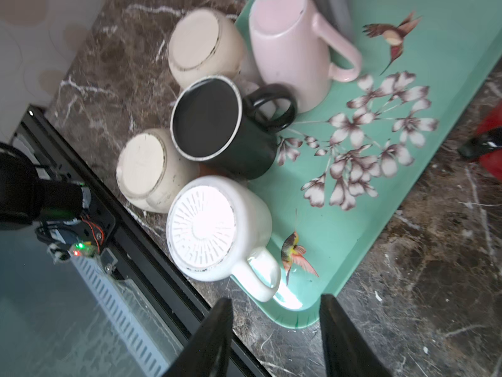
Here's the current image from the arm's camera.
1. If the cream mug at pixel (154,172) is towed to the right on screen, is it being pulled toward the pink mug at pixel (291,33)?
yes
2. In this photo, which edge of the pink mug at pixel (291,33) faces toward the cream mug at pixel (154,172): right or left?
left
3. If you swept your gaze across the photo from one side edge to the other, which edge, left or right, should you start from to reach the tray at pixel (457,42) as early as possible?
right
